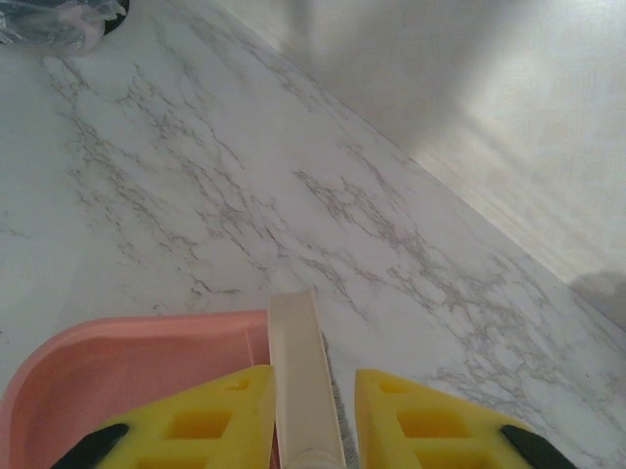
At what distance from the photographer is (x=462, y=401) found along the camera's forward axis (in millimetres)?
72

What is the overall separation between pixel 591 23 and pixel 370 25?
0.648 feet

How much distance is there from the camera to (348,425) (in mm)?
228

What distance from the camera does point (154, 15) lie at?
0.360 meters

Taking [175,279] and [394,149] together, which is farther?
[394,149]

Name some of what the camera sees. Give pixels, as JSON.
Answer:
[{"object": "white brush", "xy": [298, 351]}]

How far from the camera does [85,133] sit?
246 mm

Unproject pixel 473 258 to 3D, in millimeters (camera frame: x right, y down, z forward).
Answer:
(175, 23, 417)

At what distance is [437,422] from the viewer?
0.071 m

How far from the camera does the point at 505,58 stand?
1.225ft

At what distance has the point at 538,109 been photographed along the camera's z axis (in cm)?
39.1

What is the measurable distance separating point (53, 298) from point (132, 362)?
49mm

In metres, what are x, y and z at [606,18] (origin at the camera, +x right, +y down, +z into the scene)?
(0.253, -0.189, 0.329)

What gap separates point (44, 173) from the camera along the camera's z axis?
216 mm

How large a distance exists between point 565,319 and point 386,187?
0.272 m

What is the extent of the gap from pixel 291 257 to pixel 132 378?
0.132 metres

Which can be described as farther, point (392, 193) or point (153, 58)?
point (392, 193)

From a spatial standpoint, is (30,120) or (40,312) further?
(30,120)
